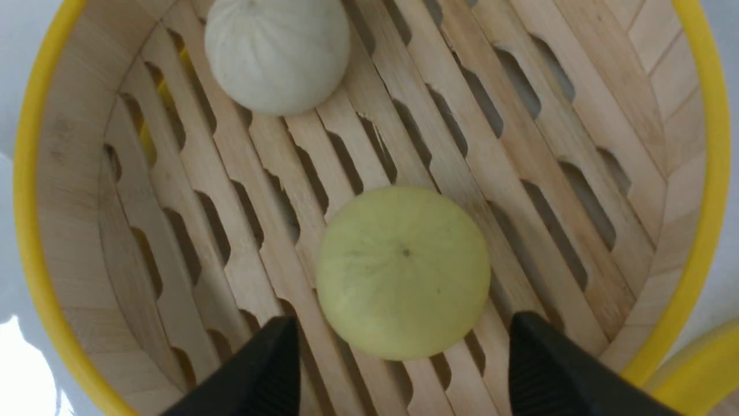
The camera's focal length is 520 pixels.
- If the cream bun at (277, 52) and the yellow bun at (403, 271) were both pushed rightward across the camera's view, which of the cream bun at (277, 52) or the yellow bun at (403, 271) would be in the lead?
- The yellow bun
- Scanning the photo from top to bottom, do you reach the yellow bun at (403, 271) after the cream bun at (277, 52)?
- Yes
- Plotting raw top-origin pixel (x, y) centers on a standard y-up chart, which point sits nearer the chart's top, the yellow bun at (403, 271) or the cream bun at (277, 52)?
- The yellow bun
